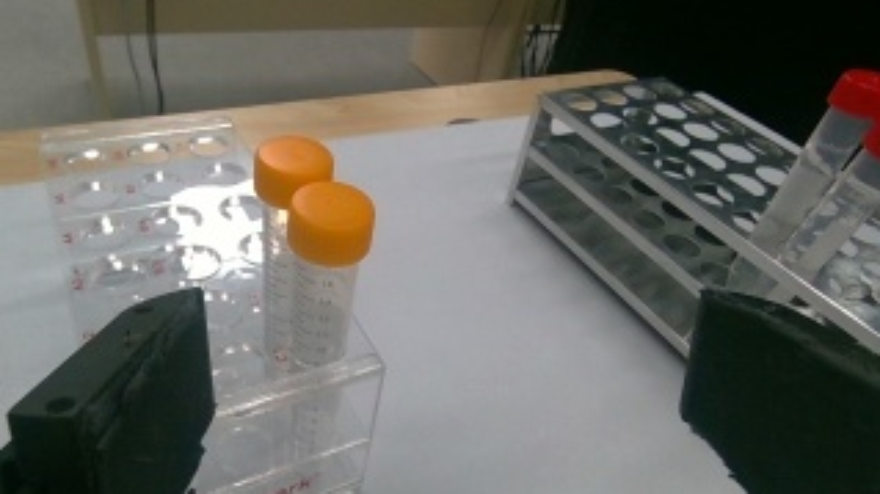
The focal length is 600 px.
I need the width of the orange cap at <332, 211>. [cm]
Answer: 2.0 centimeters
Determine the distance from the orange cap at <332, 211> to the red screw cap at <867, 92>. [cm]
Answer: 21.3 centimeters
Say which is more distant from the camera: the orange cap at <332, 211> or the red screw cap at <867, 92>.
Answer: the red screw cap
